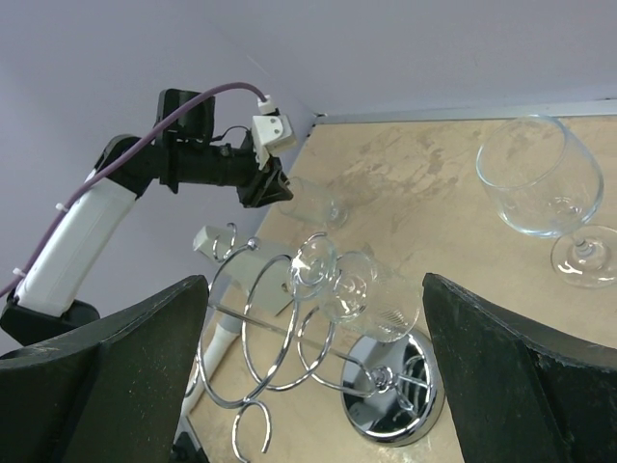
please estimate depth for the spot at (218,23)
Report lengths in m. The distance from the camera to the spot at (218,23) is 0.782 m.
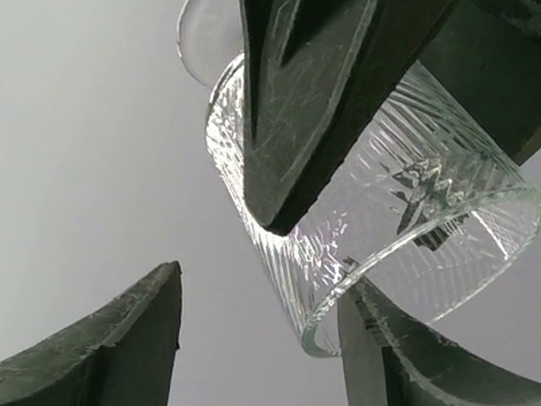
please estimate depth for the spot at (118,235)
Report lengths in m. The distance from the camera to the spot at (118,235) is 0.571 m.
